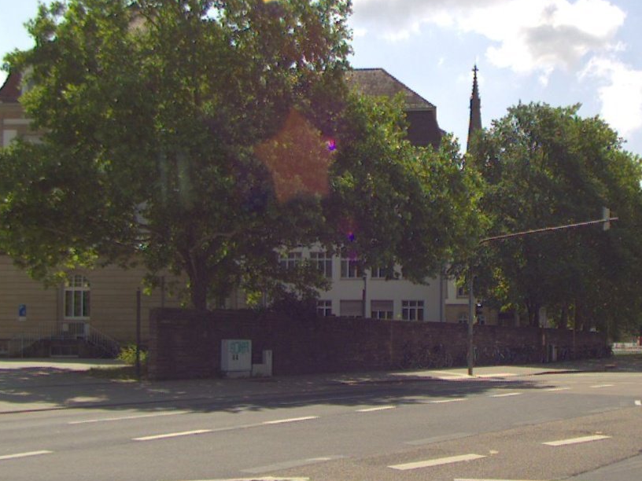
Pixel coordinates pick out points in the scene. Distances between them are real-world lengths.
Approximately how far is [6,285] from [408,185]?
91.8ft

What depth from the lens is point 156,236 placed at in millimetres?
30628

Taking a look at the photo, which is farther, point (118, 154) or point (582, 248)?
point (582, 248)

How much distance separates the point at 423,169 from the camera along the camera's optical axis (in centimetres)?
2918

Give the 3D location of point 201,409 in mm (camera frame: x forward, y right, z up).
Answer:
(15666, -2426, -3316)

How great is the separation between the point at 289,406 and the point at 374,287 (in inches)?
1652

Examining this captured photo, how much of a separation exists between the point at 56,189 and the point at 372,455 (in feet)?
84.1

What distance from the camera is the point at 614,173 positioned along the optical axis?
55919 millimetres

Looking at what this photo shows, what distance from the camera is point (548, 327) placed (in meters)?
53.4

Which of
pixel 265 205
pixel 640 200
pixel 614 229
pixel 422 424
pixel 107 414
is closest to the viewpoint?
pixel 422 424

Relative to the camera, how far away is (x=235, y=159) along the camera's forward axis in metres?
24.7

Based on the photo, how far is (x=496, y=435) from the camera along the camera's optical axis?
34.4 feet

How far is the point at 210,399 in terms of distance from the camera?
18.6 m

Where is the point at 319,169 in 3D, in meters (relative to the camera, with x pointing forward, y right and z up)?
(25.40, -0.04, 2.17)

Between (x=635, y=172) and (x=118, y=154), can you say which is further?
(x=635, y=172)

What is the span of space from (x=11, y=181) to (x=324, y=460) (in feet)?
63.6

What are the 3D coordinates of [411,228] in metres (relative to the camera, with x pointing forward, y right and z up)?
(30.50, 3.59, 0.45)

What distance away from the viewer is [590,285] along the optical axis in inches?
2579

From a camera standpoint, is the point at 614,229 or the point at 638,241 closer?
the point at 614,229

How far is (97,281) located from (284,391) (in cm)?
2666

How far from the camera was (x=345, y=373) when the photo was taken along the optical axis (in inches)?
1135

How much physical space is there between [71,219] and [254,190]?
270 inches

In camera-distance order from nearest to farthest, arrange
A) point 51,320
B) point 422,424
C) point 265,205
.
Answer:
point 422,424, point 265,205, point 51,320
